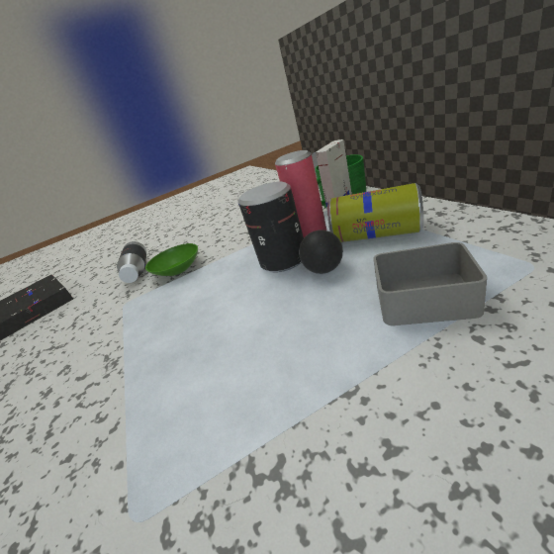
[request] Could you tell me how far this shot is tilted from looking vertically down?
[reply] 60°
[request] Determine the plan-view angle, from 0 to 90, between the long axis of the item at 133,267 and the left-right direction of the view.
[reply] 73°
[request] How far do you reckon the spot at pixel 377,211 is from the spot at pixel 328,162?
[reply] 0.12 m
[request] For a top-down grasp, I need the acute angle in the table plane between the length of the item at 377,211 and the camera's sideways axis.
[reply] 14°
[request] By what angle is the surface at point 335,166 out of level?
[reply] 90°
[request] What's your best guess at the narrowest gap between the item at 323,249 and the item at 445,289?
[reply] 0.05 m
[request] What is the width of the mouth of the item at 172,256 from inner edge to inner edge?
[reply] 0.09 m
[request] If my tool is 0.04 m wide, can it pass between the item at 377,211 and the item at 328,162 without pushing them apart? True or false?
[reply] false
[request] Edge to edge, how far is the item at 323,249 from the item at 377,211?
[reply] 0.02 m
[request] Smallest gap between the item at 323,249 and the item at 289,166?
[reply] 0.05 m
